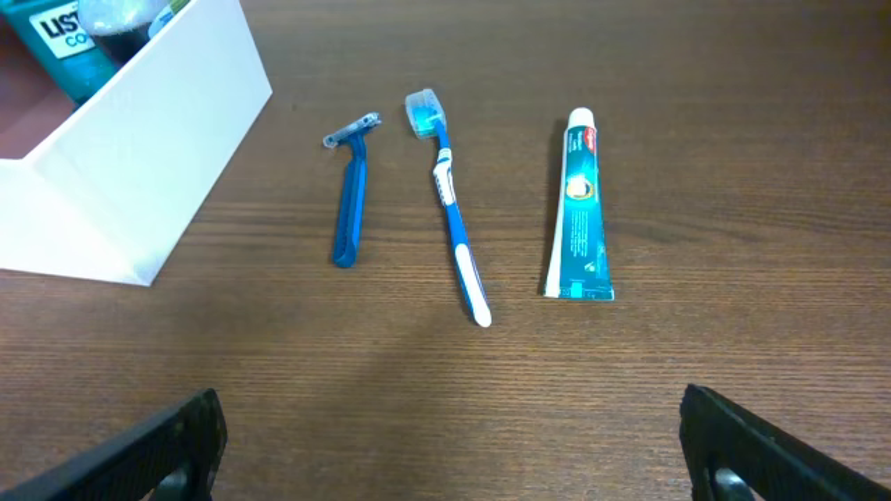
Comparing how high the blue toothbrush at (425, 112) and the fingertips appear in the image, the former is higher.
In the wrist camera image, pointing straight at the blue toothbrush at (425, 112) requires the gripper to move up.
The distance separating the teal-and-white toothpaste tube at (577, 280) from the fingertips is 16.6 cm.
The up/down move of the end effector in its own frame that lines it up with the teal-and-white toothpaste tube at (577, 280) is 4.5 cm down.
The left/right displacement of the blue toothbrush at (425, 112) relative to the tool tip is 1.4 cm left.
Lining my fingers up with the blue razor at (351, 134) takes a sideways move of 6.8 cm left.
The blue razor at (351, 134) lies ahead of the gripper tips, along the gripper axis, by 26.2 cm.
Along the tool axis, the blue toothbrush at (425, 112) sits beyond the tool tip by 26.8 cm.
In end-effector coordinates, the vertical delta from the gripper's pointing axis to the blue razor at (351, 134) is 1.0 cm up.
